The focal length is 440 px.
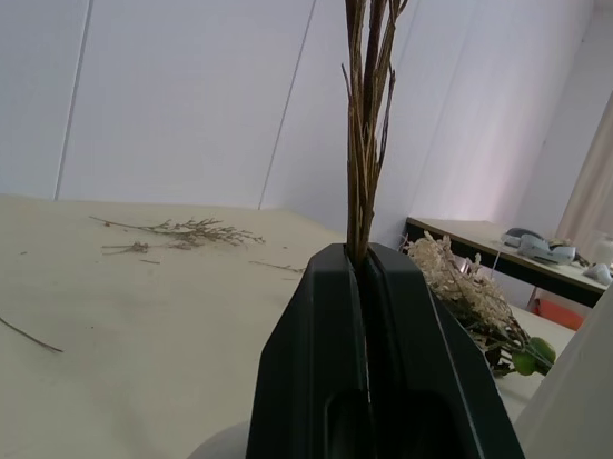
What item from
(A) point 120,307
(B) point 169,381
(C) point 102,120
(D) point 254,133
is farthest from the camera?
(D) point 254,133

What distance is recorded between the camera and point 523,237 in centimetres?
121.1

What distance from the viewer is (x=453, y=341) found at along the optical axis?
6.5 cm

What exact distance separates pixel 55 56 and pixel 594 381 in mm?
577

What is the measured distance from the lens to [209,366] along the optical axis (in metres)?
0.30

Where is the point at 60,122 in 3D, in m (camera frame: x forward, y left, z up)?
(0.529, 0.292, 0.127)

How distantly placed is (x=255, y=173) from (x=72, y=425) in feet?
2.04

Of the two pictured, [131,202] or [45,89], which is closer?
[45,89]

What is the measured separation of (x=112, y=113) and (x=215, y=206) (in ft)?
0.80

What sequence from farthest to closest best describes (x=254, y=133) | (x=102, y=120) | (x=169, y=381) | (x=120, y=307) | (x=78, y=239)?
(x=254, y=133), (x=102, y=120), (x=78, y=239), (x=120, y=307), (x=169, y=381)

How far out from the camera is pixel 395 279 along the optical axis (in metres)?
0.07

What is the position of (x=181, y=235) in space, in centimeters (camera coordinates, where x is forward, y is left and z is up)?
(56.2, 15.8, -0.7)

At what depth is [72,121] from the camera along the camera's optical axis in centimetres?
53.8

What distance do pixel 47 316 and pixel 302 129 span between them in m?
0.62

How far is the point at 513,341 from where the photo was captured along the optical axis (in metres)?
0.38

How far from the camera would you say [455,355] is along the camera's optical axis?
0.207 ft

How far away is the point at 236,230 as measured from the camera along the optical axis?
66.3 centimetres

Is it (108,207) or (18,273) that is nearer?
(18,273)

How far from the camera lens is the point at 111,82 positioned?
0.55 metres

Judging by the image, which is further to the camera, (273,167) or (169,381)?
(273,167)

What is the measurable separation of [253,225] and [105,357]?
467mm

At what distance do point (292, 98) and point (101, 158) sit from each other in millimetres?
355

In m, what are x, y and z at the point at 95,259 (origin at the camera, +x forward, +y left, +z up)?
(0.420, 0.200, -0.028)
